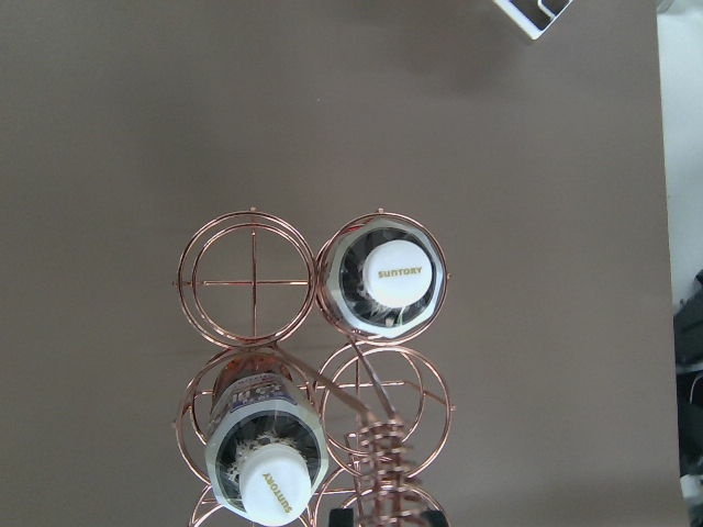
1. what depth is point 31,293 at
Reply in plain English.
480 mm or so.
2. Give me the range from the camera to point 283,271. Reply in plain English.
Close to 514 mm.
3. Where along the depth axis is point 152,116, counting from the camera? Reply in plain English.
The camera is 505 mm from point 152,116.
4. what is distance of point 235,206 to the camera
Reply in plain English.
Its depth is about 512 mm.
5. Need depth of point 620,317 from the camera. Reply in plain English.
It's roughly 558 mm from the lens.
